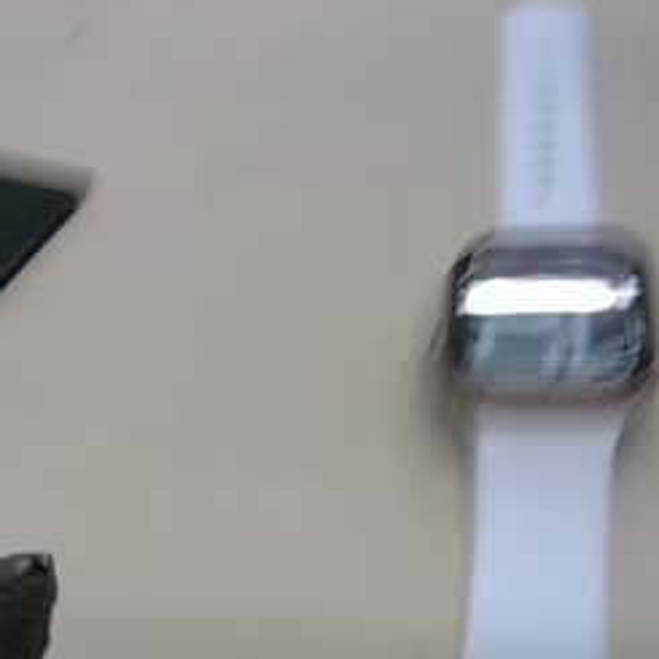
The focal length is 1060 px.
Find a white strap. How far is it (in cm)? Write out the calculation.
Pixel: (547, 138)
Endpoints: (500, 114), (592, 111)
Size in pixels = sqrt((592 - 500)**2 + (114 - 111)**2) = 92 px
True size ~ 2.1 cm
Depth = focal length * true size / size in pixels = 1060 * 2.1 / 92 = 24.2 cm
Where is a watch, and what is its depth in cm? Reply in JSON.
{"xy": [547, 340], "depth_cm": 18.8}
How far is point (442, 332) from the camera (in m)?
0.199
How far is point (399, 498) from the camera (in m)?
0.176
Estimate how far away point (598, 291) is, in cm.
19.1
